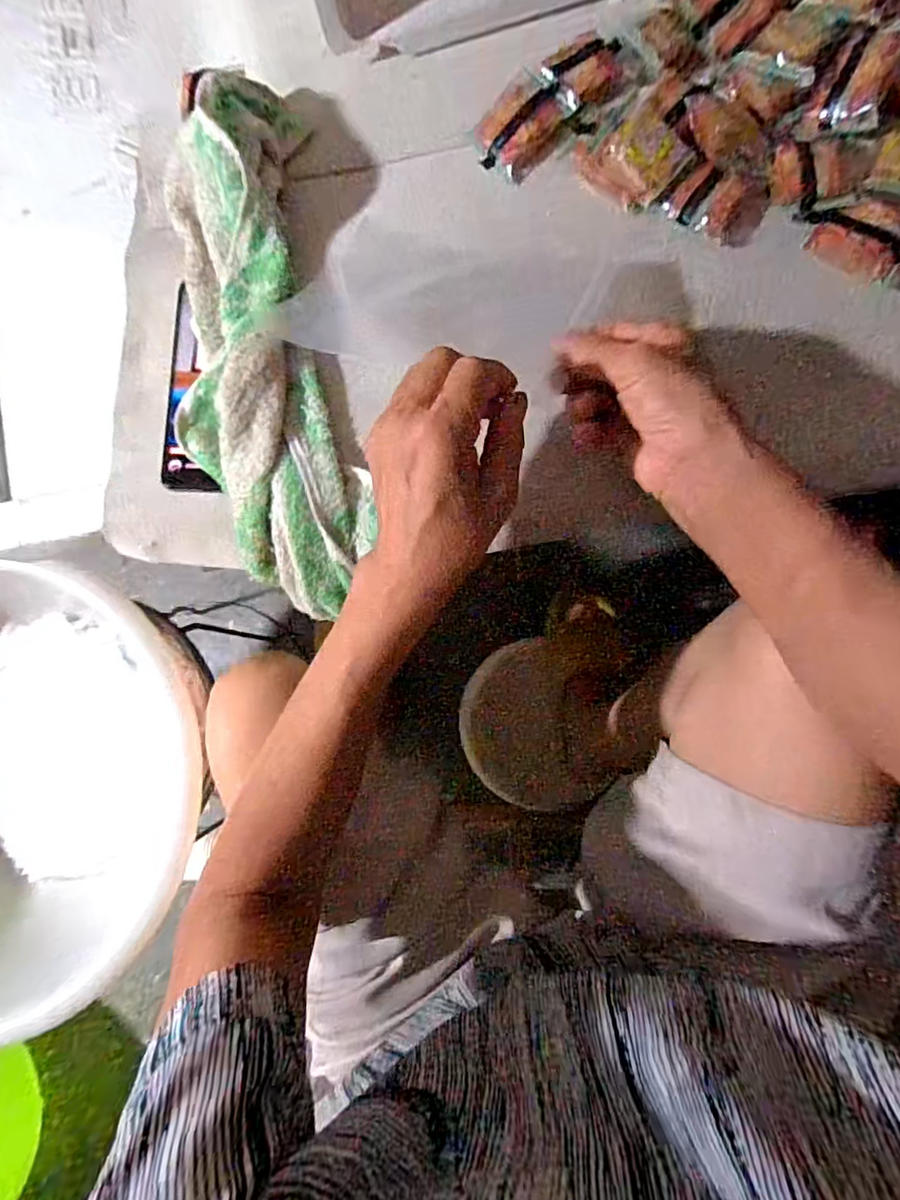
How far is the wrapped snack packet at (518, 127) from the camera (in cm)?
37.4
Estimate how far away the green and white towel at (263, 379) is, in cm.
37.1
